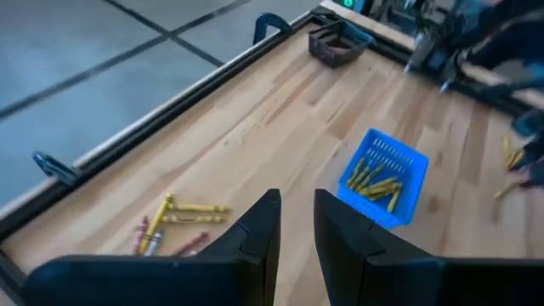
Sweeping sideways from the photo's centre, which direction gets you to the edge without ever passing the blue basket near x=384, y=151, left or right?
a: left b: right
a: left

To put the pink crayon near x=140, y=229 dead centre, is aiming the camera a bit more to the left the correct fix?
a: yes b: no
a: yes

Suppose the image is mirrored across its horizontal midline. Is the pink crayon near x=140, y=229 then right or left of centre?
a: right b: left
b: left

